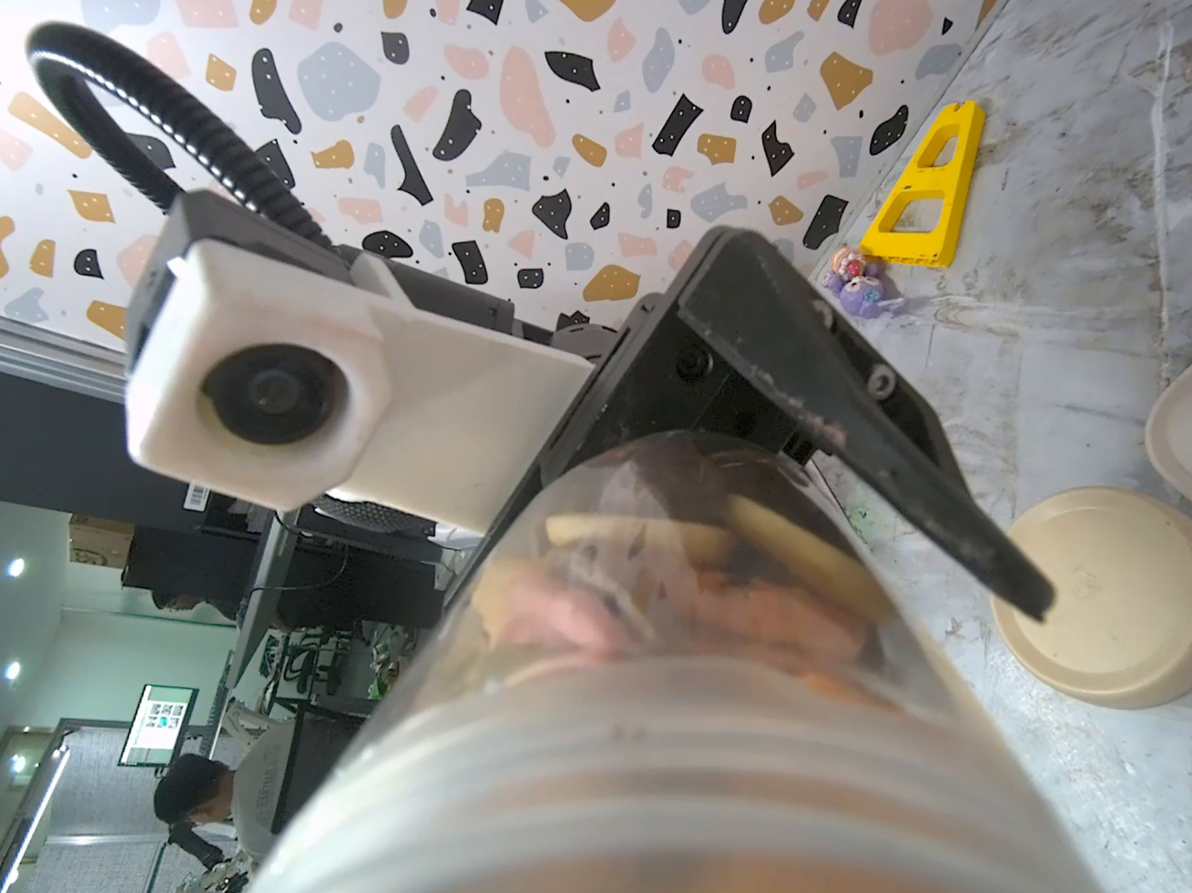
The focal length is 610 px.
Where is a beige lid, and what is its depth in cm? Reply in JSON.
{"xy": [1130, 640], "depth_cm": 23.3}
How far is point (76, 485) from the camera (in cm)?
69.6
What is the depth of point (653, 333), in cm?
12.4
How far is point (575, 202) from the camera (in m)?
0.61
